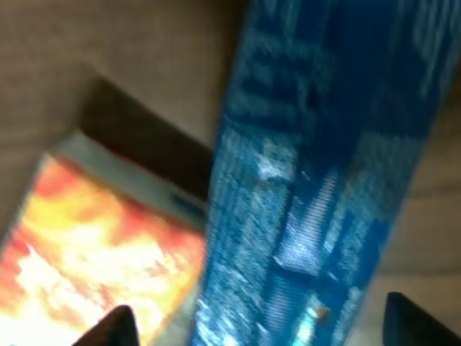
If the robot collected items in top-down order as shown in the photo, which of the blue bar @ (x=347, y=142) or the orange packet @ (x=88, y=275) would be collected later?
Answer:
the orange packet
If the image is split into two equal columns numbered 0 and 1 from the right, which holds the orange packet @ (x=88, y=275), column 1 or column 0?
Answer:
column 1
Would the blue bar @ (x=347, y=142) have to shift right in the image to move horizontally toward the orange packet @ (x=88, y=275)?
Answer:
no
